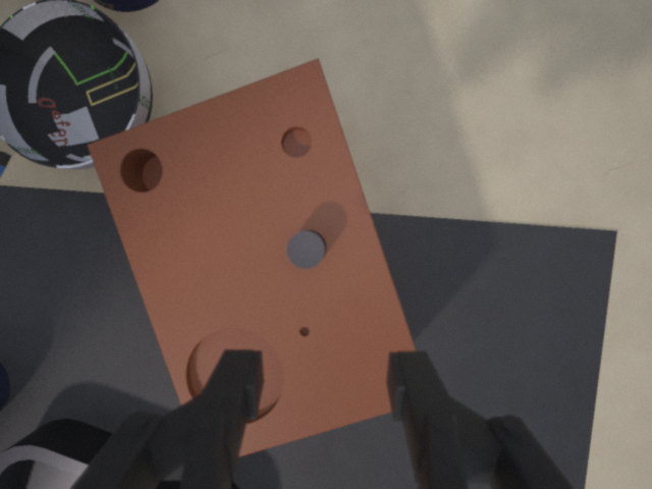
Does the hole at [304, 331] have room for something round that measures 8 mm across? no
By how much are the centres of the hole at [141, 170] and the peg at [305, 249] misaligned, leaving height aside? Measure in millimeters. 79
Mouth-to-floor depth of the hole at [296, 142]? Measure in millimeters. 6
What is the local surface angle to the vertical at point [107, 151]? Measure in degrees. 90
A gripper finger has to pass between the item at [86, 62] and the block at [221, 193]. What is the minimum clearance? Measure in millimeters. 7
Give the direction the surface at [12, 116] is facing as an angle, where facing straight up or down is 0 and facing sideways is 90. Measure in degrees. 76
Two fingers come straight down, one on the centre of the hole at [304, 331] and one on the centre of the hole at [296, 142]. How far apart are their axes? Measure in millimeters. 80
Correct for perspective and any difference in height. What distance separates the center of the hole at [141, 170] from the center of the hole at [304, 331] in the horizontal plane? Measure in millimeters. 98
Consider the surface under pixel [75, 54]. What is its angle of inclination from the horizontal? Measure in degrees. 44
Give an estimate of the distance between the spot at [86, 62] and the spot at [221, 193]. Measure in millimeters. 143
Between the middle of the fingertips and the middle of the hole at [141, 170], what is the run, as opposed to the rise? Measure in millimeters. 103
